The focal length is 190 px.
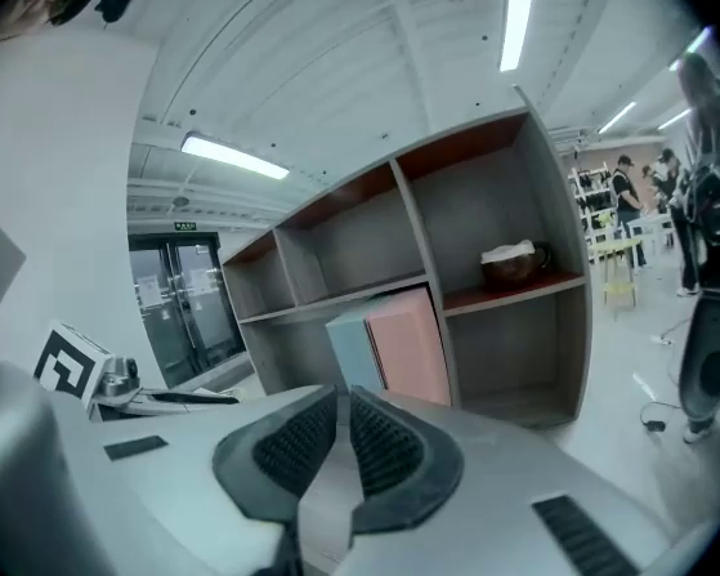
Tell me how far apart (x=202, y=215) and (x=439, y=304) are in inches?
146.31

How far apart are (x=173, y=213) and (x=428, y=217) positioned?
3.428 meters

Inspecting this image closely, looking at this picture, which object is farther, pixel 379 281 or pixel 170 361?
pixel 170 361

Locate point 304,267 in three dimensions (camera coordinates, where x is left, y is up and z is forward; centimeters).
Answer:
(14.7, 5.5, 50.0)

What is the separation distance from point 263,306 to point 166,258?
10.161 feet

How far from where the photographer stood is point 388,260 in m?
0.480

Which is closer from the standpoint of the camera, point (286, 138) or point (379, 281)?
point (379, 281)

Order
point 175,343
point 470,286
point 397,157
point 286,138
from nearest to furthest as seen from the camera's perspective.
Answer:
point 397,157 → point 470,286 → point 286,138 → point 175,343

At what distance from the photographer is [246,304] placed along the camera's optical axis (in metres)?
0.636

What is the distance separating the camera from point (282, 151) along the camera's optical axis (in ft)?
6.791

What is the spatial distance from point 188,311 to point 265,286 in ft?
9.647

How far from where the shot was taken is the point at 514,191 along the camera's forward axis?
0.322 meters

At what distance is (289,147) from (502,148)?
2581mm

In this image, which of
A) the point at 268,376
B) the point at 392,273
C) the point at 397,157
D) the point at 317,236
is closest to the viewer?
the point at 397,157

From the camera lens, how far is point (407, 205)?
0.307 m

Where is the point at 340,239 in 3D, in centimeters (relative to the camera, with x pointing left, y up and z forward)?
(5.2, 13.5, 52.1)

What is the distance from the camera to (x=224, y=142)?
3.837 ft

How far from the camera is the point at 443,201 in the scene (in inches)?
15.36

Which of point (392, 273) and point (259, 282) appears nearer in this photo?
point (392, 273)

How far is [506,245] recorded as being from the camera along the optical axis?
0.352m

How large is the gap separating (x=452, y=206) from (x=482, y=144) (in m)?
0.140

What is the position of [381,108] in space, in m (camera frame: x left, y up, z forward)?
(-0.300, 2.122, 1.821)

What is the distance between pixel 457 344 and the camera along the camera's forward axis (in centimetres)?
44.1
